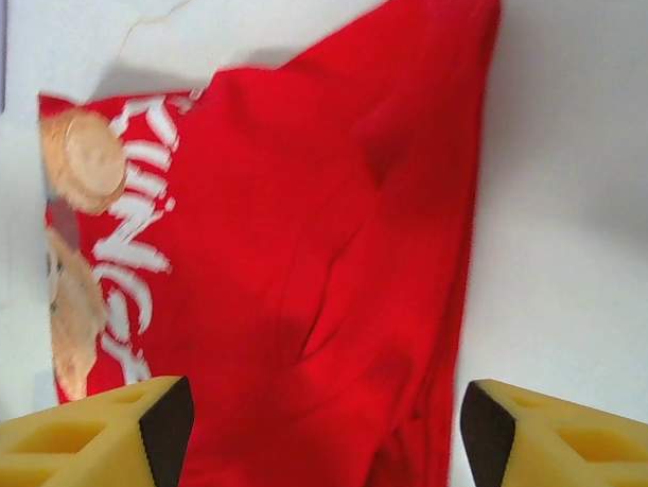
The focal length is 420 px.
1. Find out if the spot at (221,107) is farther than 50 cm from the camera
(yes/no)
No
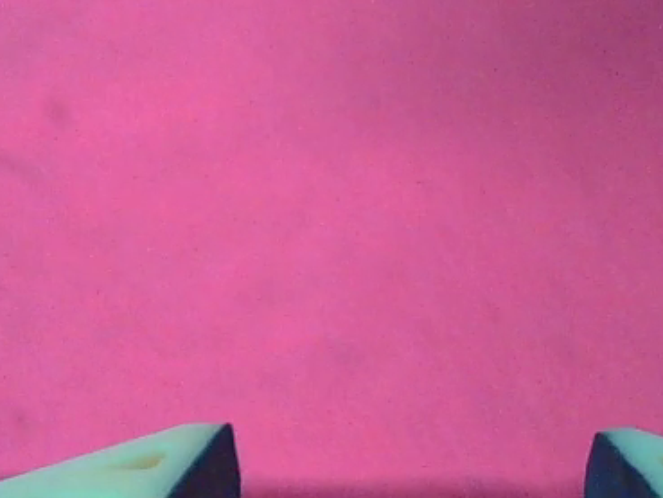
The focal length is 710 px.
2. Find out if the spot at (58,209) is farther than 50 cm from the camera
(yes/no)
No
